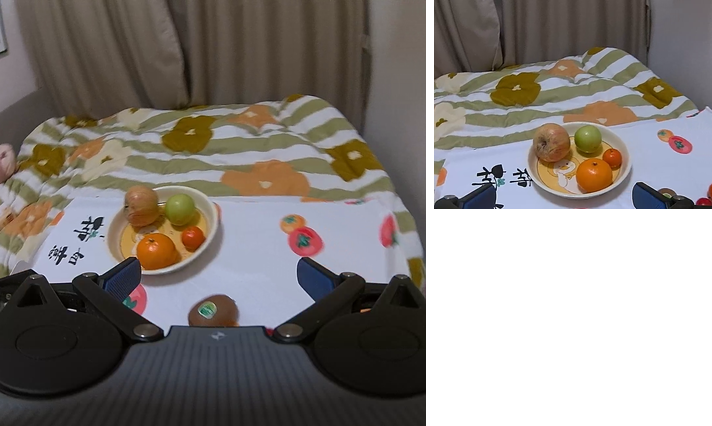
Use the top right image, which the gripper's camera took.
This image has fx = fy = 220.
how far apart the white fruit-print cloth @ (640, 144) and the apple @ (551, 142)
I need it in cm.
21.1cm
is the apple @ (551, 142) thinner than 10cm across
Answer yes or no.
yes
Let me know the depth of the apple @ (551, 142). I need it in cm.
39.3cm, roughly.
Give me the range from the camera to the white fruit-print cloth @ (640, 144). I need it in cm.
47.1cm from the camera.
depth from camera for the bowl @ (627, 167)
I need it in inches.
14.7in, roughly.
